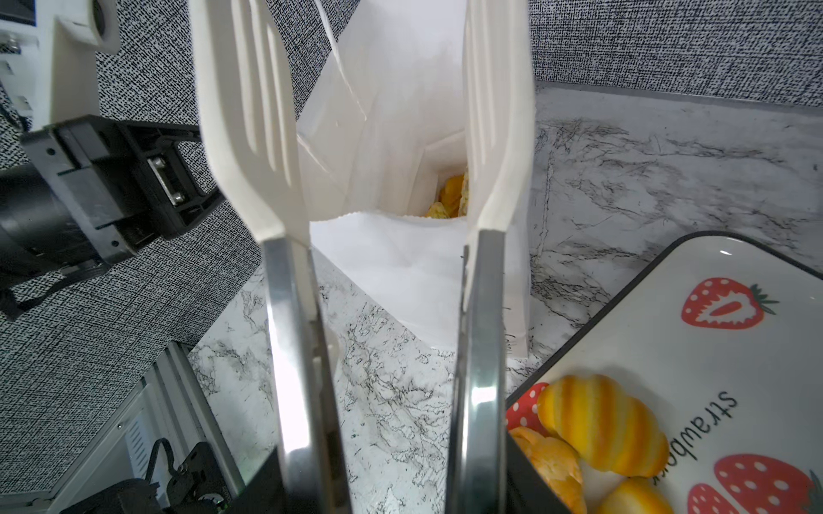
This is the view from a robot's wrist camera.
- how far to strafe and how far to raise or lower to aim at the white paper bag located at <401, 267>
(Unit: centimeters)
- 0.3 cm to the right / 0.4 cm up
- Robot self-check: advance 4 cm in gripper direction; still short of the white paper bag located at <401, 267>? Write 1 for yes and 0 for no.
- 1
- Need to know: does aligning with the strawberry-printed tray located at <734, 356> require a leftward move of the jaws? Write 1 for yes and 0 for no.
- 0
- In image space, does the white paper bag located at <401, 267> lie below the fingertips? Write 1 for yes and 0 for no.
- 0
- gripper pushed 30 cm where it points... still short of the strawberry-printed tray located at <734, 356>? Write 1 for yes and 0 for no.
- 0
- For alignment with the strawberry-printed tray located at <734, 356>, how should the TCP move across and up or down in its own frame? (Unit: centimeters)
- 29.4 cm to the right / 10.5 cm down
